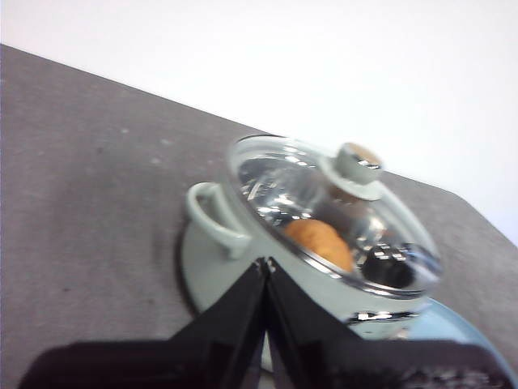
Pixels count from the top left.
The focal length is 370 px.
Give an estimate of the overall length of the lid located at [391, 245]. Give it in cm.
Roughly 22.9cm.
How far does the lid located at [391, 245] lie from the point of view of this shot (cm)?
42.1cm from the camera.
